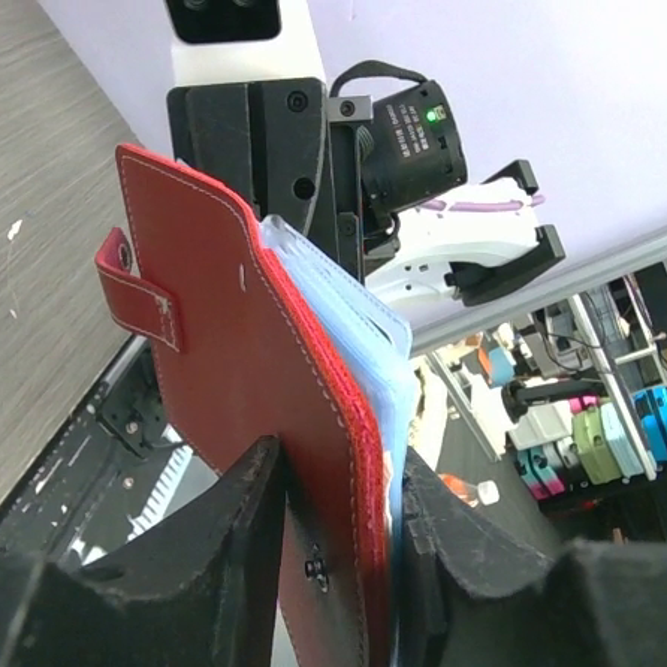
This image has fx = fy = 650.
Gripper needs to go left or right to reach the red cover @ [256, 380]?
Left
